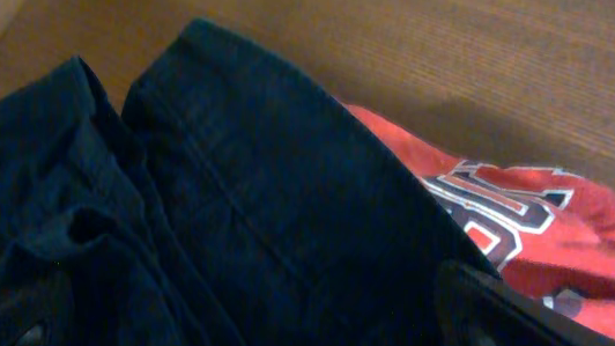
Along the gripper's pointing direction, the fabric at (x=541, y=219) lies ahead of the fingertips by 3.5 centimetres.
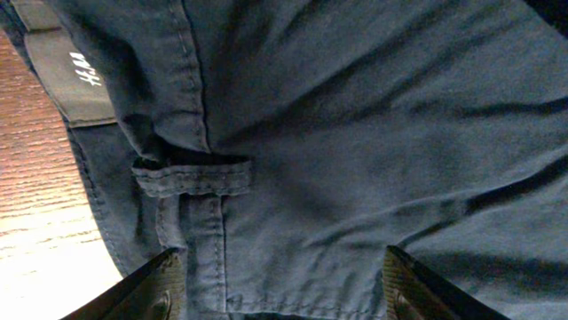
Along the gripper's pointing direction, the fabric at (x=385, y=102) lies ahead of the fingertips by 5.4 centimetres.
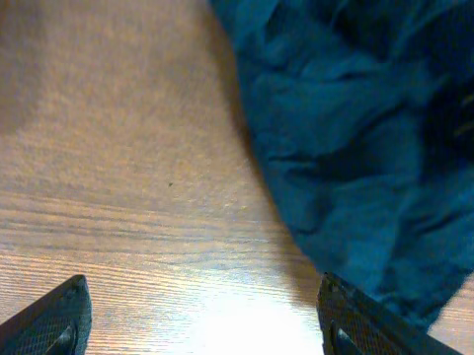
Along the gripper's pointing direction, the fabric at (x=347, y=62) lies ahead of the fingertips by 14.8 centimetres.
